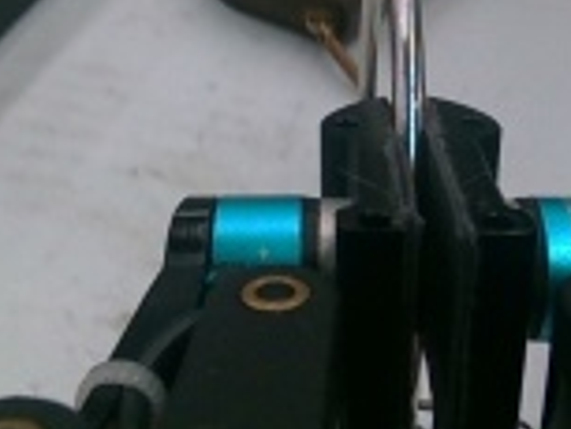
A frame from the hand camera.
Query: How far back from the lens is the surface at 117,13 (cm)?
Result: 32.0 centimeters
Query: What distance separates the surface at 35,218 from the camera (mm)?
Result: 250 millimeters
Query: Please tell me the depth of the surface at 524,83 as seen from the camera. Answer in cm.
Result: 29.6 centimeters
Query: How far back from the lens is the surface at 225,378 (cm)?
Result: 6.4 centimeters
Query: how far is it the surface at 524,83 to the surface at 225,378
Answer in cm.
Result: 25.8 centimeters
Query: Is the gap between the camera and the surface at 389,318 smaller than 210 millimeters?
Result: Yes
